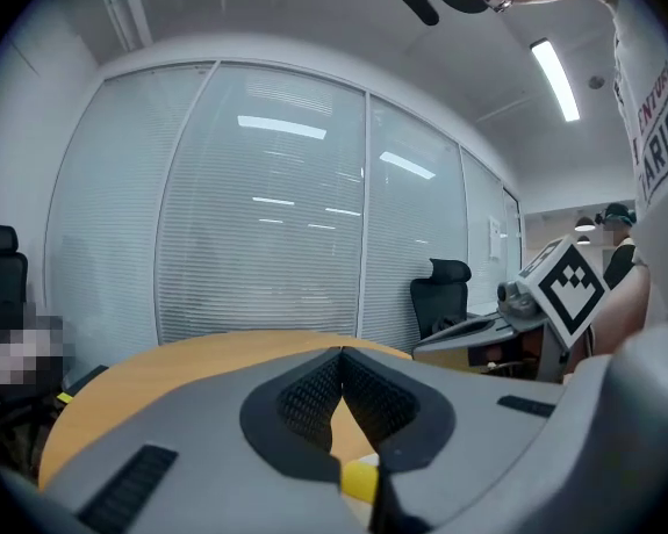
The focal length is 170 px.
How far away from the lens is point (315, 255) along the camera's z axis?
89.4 cm

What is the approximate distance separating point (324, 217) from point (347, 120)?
710mm

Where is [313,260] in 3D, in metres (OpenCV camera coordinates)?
(-0.107, -0.033, 0.891)

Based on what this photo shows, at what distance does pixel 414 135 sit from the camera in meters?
1.119

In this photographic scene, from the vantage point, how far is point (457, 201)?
1.279 m

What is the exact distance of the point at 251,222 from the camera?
2.596 feet

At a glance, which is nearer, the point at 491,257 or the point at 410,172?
the point at 410,172

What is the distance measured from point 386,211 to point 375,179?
0.705 ft

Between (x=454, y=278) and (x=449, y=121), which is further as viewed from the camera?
(x=449, y=121)

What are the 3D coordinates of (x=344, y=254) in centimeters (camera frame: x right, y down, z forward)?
(5.6, -6.6, 94.3)

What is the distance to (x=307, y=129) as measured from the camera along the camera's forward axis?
2.810ft

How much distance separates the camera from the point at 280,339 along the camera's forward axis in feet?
2.353

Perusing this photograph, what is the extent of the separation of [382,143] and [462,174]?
38.18 inches

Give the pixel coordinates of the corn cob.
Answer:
(359, 481)

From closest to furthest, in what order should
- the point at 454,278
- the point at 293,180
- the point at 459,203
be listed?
the point at 293,180
the point at 454,278
the point at 459,203

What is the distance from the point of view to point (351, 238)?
0.954 metres

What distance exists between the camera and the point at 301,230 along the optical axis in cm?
86.9

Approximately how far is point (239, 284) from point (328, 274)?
442mm
